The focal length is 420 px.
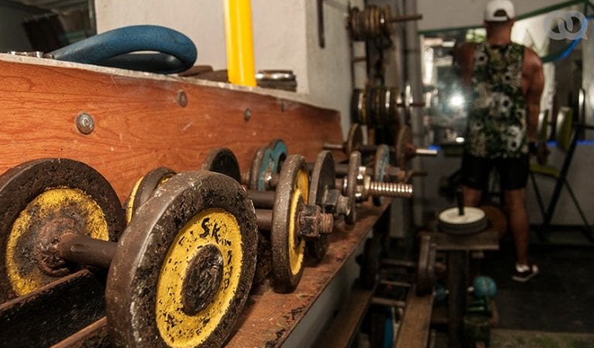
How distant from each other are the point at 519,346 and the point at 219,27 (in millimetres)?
2230

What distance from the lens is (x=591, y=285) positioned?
2.92 metres

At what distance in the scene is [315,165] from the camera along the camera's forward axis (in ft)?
3.16

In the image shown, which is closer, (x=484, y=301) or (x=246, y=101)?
(x=246, y=101)

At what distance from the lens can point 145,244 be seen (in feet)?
1.50

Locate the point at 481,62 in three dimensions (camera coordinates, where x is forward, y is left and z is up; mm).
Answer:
(2743, -1191, 720)

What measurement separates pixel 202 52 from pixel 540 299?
259 centimetres

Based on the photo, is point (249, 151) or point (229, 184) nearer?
point (229, 184)

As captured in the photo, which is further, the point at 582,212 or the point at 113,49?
the point at 582,212

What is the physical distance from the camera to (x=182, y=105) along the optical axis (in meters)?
1.00

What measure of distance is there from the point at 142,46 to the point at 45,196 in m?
0.38

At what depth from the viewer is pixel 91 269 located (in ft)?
1.97

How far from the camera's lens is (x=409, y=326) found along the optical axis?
1.71 m

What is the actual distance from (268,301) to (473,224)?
1.83 m

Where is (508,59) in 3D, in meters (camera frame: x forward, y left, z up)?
(2.67, -1.33, 0.72)

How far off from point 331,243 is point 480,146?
6.66ft

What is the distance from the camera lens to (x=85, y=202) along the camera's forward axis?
654 millimetres

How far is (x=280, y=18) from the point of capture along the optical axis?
5.66ft

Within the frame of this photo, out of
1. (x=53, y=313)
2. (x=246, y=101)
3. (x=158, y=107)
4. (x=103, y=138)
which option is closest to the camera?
(x=53, y=313)

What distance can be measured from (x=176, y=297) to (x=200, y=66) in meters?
1.14

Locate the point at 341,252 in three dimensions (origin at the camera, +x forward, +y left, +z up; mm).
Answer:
(1097, -114, -203)

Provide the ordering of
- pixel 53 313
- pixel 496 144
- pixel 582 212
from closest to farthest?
1. pixel 53 313
2. pixel 496 144
3. pixel 582 212

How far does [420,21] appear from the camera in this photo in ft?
13.9
